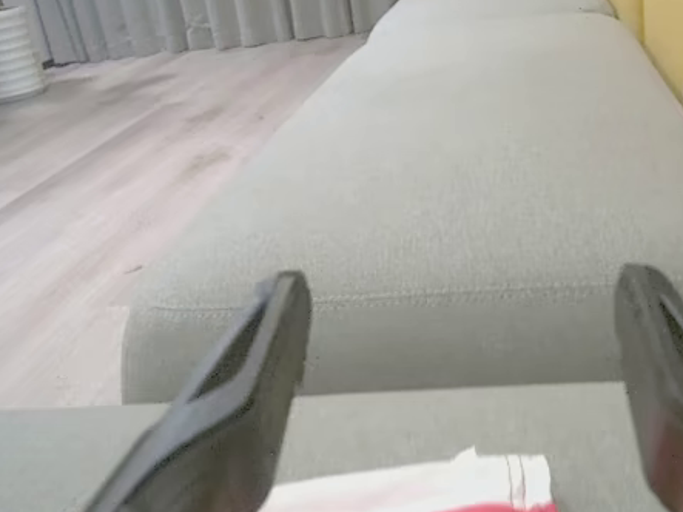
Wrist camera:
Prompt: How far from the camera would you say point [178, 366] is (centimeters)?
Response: 64.4

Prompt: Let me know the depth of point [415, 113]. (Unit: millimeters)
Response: 909

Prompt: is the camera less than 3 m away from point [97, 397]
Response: Yes.

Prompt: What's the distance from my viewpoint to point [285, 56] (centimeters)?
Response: 345.7

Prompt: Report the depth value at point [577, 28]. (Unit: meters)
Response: 1.289

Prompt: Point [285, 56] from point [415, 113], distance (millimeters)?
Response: 2670

